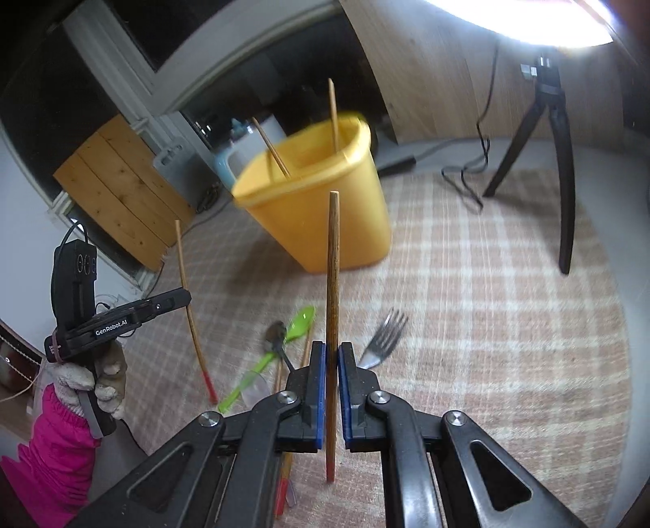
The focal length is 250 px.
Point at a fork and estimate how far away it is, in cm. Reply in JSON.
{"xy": [386, 329], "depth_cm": 23.7}
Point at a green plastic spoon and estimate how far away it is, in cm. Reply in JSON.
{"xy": [299, 325], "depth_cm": 27.8}
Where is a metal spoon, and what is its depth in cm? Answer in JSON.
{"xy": [276, 335], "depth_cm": 28.6}
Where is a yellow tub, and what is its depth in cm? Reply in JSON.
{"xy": [321, 207], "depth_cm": 21.6}
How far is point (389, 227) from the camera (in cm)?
28.6
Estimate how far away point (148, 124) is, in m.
0.517
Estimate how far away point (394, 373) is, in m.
0.210
